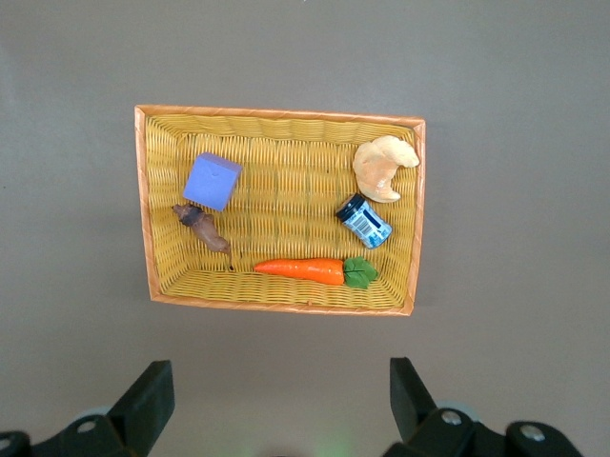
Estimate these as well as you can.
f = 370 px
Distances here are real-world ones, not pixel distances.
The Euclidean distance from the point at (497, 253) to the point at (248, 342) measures 43.0 cm.
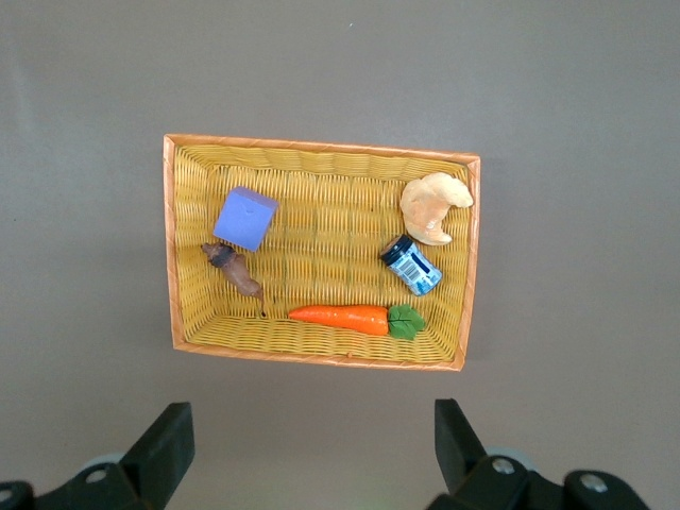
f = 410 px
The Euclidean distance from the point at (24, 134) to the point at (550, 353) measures 81.2 cm.
